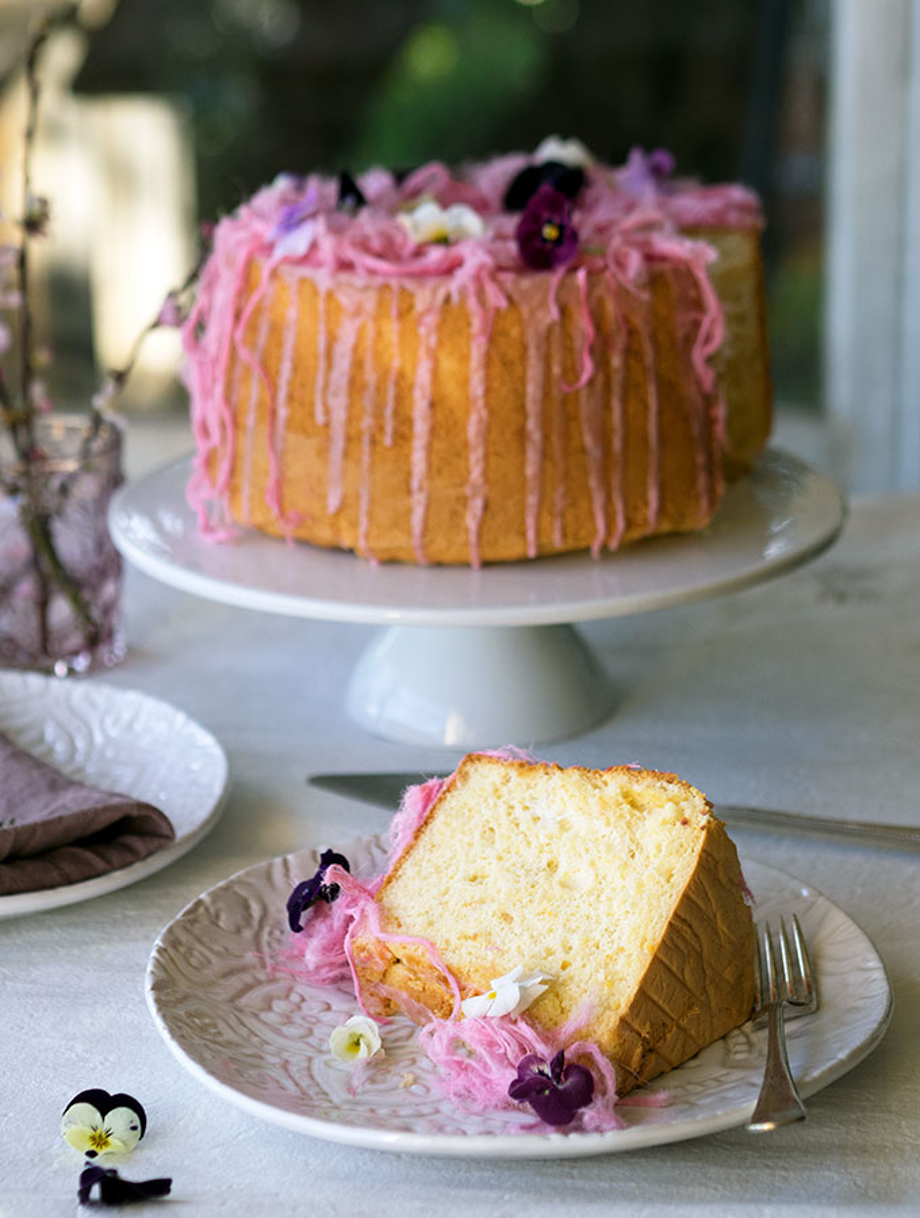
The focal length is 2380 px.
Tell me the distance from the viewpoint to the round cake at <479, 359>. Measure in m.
approx. 0.897 m
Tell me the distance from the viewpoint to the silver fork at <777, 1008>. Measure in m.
approx. 0.679 m
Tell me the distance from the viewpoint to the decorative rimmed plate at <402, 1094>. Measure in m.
approx. 0.670 m
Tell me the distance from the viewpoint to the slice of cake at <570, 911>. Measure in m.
approx. 0.703 m
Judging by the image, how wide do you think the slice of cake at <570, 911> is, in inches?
approx. 4.3 in
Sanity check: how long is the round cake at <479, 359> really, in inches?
approx. 8.8 in
